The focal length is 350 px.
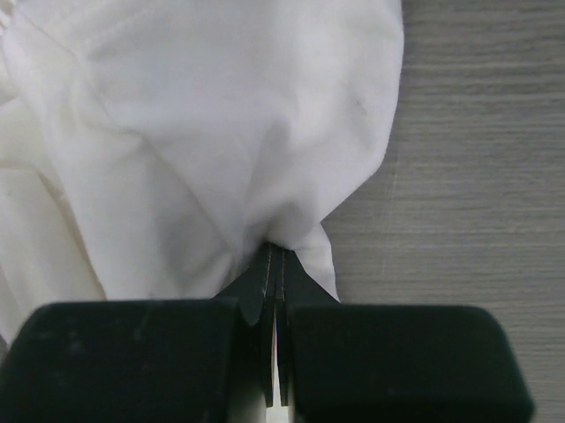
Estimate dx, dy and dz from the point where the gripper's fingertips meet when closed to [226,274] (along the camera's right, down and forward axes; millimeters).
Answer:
(-22, 10, 1)

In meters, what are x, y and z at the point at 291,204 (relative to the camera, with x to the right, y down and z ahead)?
(0.003, -0.002, 0.138)

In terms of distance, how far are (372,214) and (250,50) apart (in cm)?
8.0

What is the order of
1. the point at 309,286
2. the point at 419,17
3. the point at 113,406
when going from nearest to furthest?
the point at 113,406 → the point at 309,286 → the point at 419,17

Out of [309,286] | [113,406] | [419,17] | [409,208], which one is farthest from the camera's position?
[409,208]

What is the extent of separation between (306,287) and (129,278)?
0.312 ft

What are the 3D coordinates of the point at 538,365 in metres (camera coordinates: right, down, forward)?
(0.126, 0.076, 0.169)

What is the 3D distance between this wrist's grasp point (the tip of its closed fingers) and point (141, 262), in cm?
6.0

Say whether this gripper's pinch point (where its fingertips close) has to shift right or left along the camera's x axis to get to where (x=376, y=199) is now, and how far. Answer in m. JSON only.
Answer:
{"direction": "right", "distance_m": 0.041}

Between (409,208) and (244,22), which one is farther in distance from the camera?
(409,208)

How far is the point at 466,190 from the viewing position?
0.141 metres

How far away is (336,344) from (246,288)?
6.3 centimetres

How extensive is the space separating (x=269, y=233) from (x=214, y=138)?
0.043 metres

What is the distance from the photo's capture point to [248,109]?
0.427 ft

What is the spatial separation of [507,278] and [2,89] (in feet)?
0.735

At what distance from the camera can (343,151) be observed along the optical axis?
0.133 m

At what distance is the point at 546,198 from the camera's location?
0.141 metres

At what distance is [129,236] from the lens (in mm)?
148

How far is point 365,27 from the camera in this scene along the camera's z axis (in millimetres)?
119

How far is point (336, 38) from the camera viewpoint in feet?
0.398

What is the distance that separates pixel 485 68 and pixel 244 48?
0.088 meters

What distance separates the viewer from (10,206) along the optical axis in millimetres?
142

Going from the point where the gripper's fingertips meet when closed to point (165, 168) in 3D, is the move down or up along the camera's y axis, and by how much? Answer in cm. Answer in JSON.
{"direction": "up", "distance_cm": 3.5}

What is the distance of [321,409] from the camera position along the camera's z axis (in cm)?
3.0

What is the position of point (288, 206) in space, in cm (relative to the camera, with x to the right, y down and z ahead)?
(0.2, -0.2, 13.9)

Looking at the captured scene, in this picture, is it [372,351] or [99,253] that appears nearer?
[372,351]

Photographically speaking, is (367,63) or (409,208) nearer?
(367,63)
